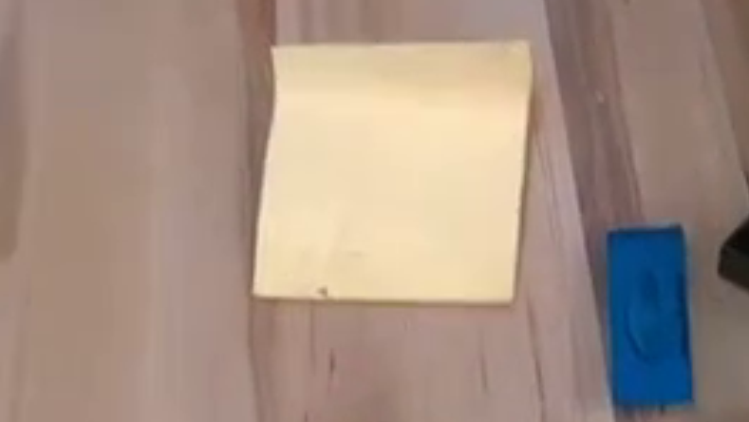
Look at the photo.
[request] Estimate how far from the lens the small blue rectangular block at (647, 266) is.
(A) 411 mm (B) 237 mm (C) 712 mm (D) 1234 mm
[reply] (B)
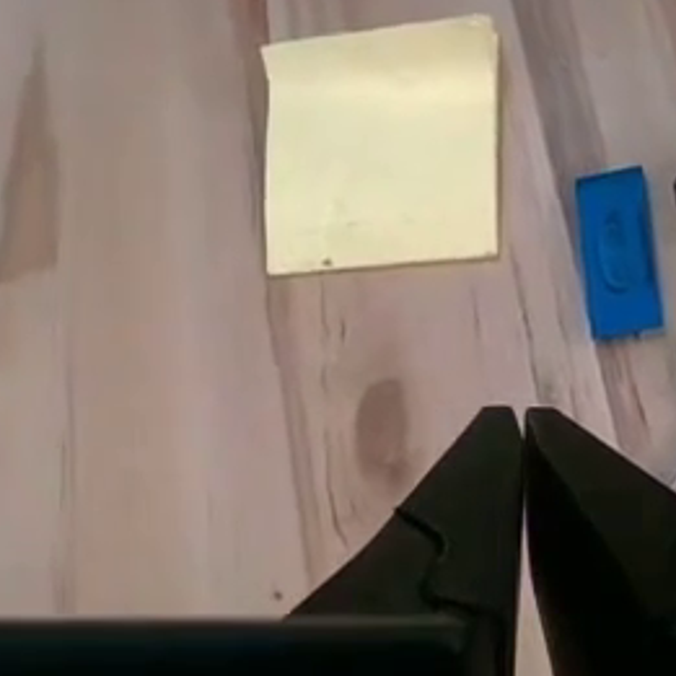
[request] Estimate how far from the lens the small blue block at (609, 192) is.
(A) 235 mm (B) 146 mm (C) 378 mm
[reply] (A)
